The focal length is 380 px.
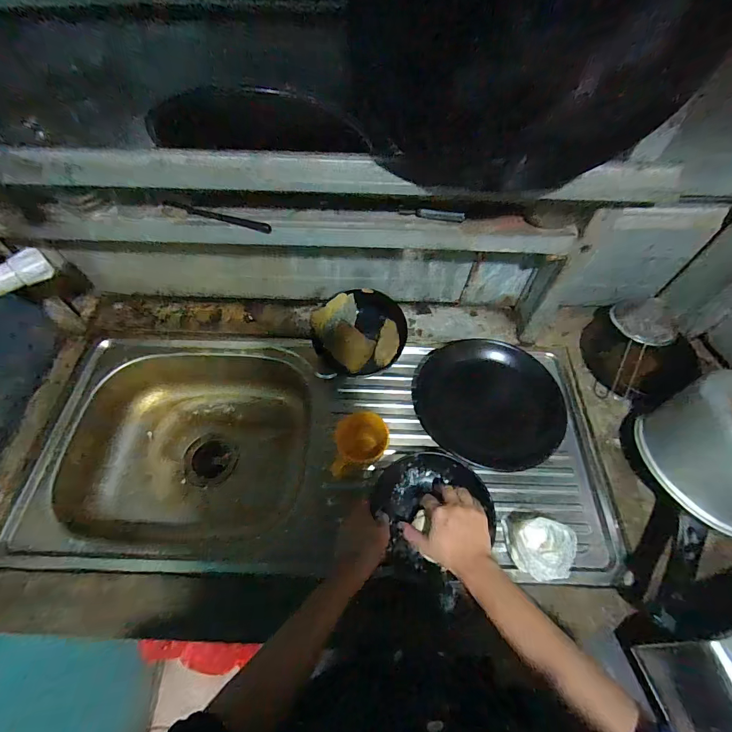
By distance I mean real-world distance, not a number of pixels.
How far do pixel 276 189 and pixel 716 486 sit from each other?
72.6 centimetres

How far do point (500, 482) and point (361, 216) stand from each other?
0.481m

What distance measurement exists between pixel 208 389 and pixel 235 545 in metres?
0.355

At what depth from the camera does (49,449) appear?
0.643 meters

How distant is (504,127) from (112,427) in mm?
813

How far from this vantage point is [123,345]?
77.4 centimetres

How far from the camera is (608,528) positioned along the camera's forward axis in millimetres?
600

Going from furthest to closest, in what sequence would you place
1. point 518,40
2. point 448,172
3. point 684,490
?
1. point 684,490
2. point 448,172
3. point 518,40

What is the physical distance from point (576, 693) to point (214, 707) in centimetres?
32.9

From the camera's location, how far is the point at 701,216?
62.0 cm

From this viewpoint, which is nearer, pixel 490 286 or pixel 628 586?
pixel 628 586

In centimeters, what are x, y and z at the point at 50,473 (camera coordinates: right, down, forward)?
(-51.9, 17.6, 63.3)

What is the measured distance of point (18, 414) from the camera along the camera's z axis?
0.613m

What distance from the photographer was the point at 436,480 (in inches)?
24.09

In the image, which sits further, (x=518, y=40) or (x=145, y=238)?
(x=145, y=238)

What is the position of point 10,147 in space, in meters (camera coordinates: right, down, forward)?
(-0.424, -0.261, 0.459)

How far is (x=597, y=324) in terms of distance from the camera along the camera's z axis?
2.471ft

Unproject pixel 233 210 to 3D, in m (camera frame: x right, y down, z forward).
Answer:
(-0.189, -0.221, 0.549)

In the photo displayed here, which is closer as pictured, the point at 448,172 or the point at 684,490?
the point at 448,172

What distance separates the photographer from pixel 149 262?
73.9 centimetres

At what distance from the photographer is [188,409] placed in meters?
0.813

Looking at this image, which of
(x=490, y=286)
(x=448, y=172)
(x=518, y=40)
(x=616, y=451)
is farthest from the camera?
(x=490, y=286)

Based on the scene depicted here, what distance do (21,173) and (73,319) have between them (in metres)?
0.321
